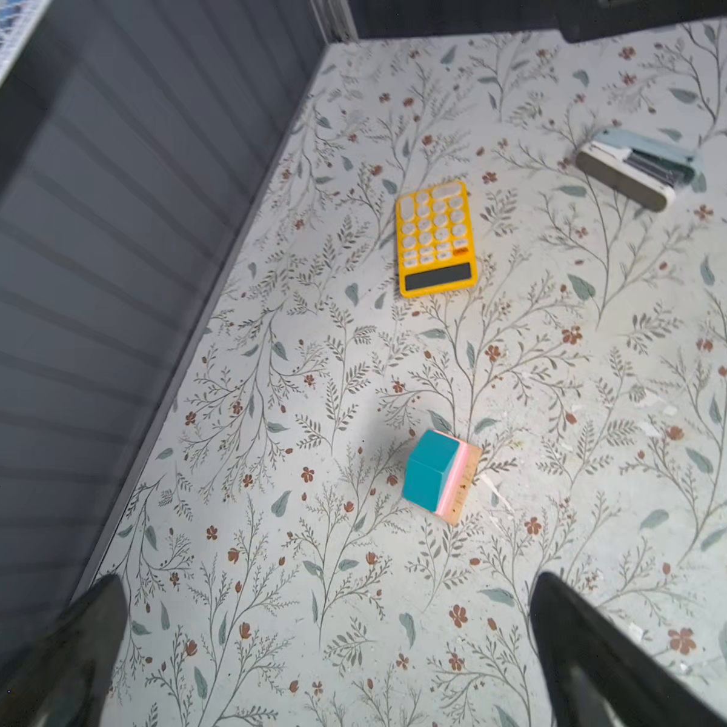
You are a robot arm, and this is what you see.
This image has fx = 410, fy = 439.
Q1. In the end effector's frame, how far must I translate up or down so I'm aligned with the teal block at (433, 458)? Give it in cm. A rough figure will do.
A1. 12 down

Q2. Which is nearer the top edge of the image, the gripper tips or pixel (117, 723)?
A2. the gripper tips

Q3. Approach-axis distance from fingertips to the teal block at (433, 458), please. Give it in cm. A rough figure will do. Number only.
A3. 20

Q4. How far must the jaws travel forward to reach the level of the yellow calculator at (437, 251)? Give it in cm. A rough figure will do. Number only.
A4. 42

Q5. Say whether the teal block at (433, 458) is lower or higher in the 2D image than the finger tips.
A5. higher

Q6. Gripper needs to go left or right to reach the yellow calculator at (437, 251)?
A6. right

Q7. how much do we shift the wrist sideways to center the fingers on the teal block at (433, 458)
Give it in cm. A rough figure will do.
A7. 9 to the right

